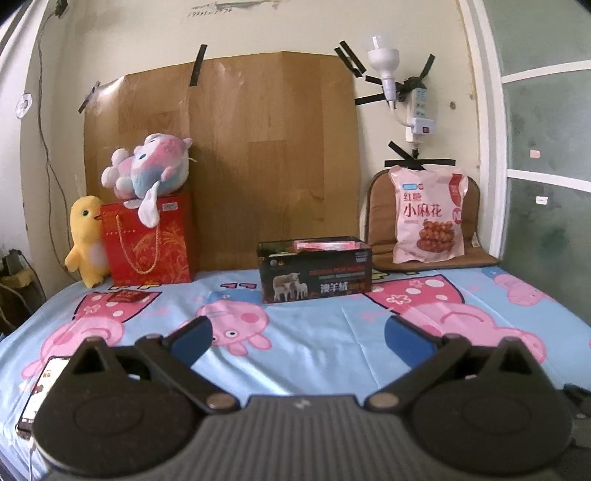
For the small red packet at (x=127, y=296) and the large pink snack bag at (x=429, y=218), which is farther from the camera? Answer in a sentence.
=> Seen from the camera, of the small red packet at (x=127, y=296) and the large pink snack bag at (x=429, y=218) the further one is the large pink snack bag.
depth of the red gift bag at (x=148, y=241)
Answer in a sentence.
=> In this image, the depth of the red gift bag at (x=148, y=241) is roughly 52.7 centimetres.
Work out how far the Peppa Pig sheet at (x=332, y=344) is from the camera's viewpoint. Answer in a sentence.
=> The camera is separated from the Peppa Pig sheet at (x=332, y=344) by 34.9 centimetres.
